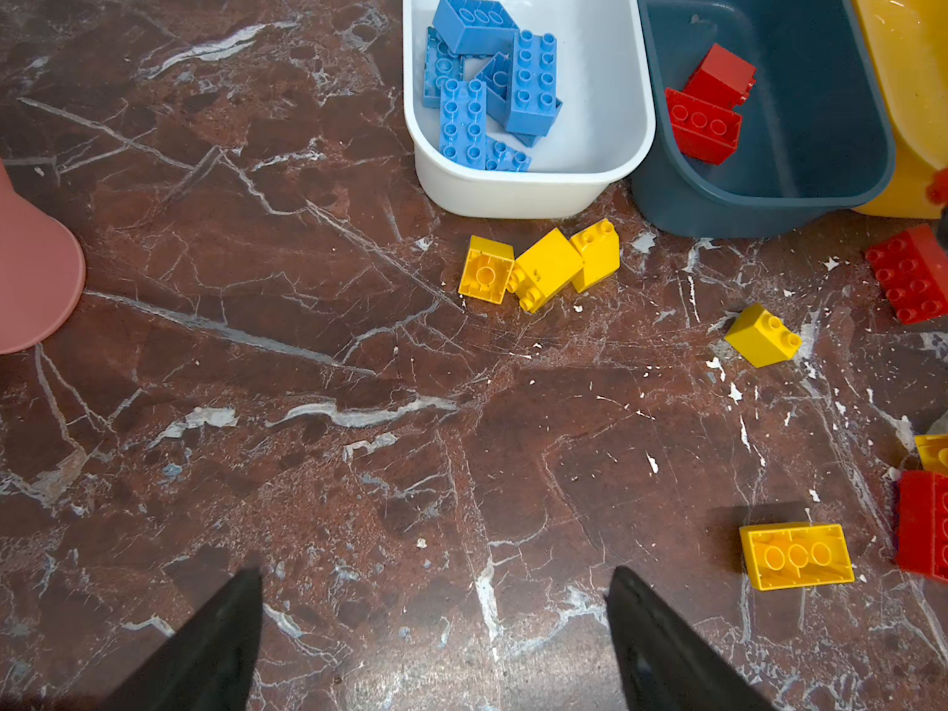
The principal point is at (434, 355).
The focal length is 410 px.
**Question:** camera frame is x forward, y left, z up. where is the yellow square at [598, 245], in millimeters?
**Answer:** 286, -115, 73

